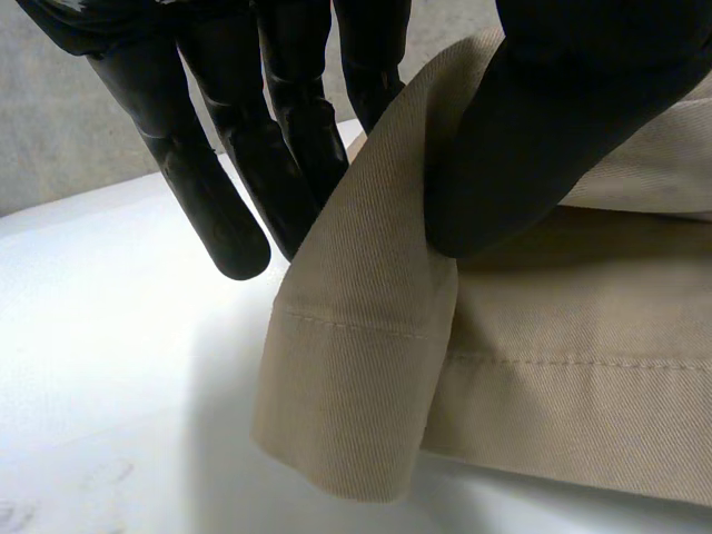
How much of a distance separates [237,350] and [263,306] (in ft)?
0.13

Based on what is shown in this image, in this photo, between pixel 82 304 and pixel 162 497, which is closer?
pixel 162 497

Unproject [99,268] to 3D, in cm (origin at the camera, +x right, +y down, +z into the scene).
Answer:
(-20.7, -0.2, 34.8)

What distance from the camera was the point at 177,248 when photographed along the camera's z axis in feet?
1.16

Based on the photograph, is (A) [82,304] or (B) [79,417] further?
(A) [82,304]

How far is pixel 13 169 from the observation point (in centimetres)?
60.3

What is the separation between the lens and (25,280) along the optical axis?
1.174ft

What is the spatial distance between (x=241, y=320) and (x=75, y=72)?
1.762ft

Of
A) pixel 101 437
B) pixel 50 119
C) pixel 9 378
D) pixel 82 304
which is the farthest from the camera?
pixel 50 119

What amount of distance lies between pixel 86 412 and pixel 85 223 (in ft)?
1.17

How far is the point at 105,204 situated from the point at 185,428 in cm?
46.1

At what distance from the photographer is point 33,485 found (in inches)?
6.43

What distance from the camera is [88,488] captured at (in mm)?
158

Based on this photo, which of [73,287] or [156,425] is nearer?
[156,425]

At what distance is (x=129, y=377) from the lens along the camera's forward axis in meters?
0.21

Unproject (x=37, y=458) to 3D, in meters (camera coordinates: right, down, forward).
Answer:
(-0.129, 0.076, 0.175)

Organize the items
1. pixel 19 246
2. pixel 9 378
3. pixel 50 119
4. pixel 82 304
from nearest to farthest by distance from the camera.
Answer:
pixel 9 378, pixel 82 304, pixel 19 246, pixel 50 119

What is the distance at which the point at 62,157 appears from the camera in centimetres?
61.0

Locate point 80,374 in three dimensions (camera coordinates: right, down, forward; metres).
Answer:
(-0.142, 0.053, 0.222)

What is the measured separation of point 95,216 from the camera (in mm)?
494

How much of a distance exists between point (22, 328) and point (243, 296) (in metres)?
0.15

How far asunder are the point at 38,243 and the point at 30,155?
0.24 meters

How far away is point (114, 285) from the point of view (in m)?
0.31
